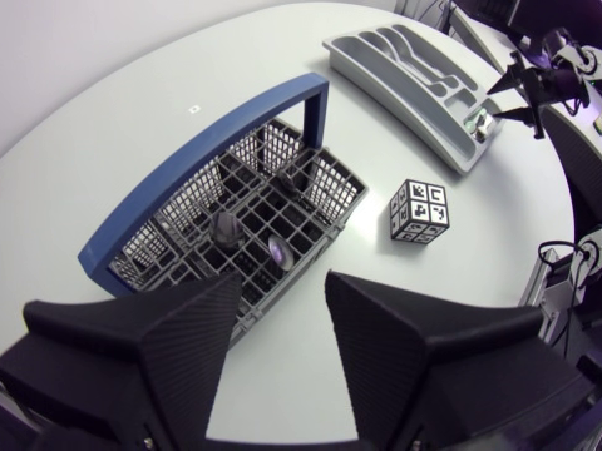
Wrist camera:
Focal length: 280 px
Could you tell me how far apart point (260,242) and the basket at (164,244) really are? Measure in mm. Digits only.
81
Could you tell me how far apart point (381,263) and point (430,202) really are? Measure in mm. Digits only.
101
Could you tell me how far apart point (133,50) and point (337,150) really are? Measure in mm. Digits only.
523
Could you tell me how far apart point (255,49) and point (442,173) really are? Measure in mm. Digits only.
453
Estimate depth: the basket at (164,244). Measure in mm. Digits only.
219
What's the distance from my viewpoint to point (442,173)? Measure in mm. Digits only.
433
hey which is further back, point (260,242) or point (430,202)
point (430,202)
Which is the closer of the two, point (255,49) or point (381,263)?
point (381,263)
